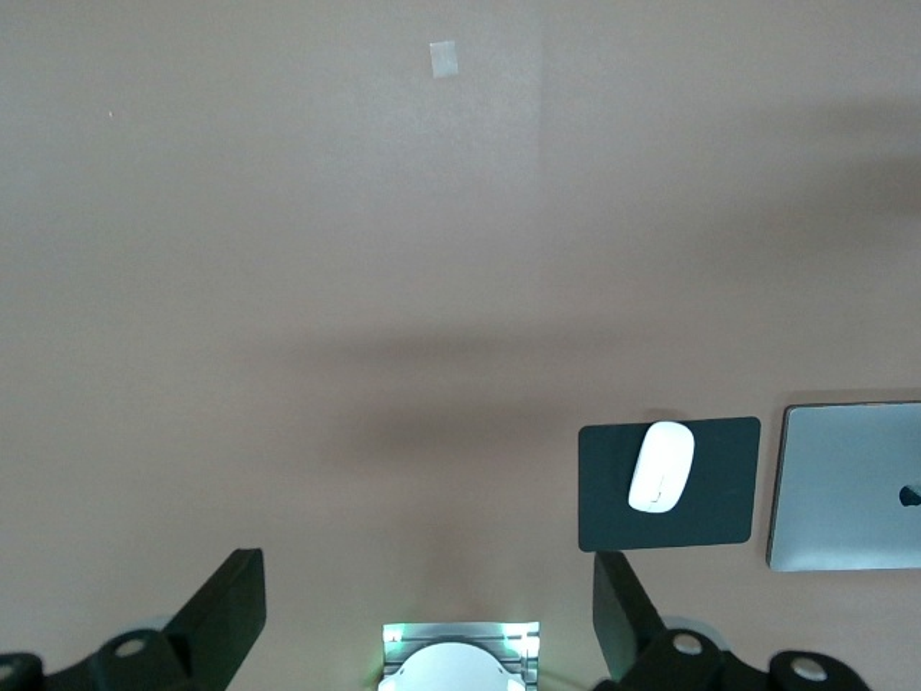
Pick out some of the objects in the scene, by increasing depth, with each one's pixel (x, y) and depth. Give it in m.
1. white tape piece: [443, 53], 0.524 m
2. white computer mouse: [662, 471], 0.628 m
3. silver laptop: [848, 493], 0.649 m
4. black mouse pad: [715, 503], 0.654 m

